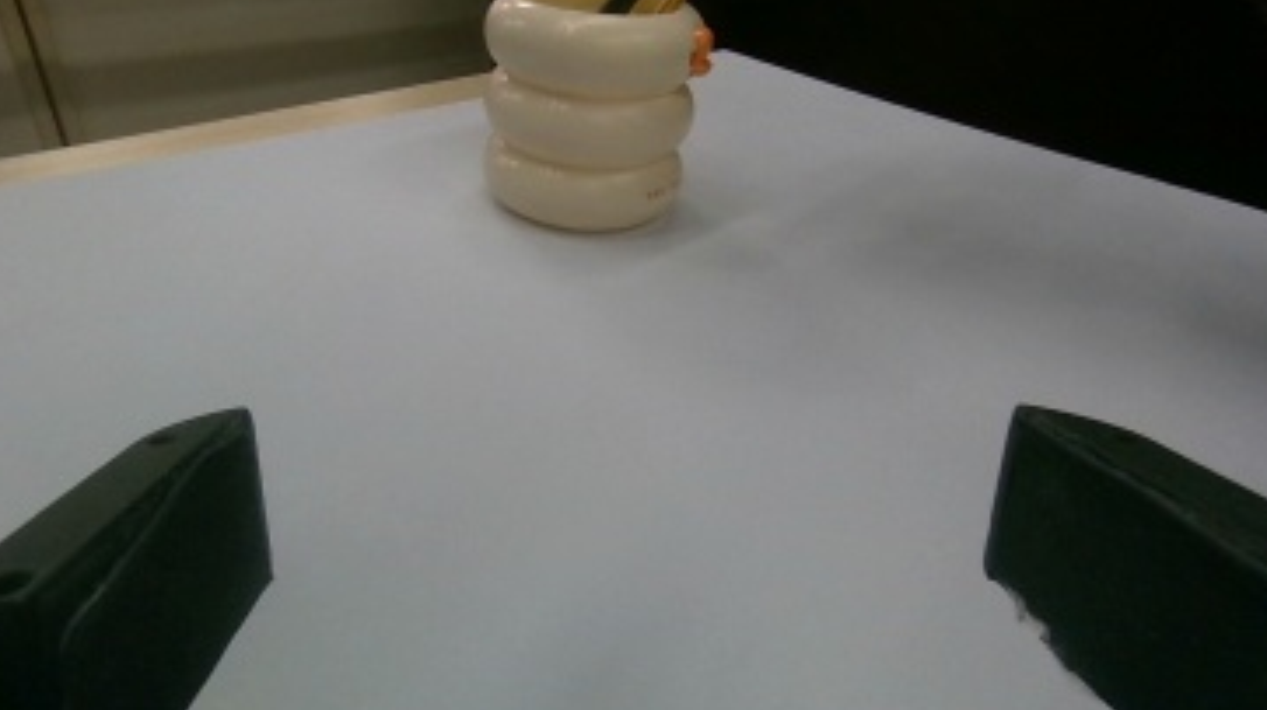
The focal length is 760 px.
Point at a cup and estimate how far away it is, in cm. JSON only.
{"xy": [589, 99], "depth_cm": 33.4}
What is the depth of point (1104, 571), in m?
0.064
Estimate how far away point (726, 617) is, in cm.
20.2
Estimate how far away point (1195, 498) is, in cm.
5.9
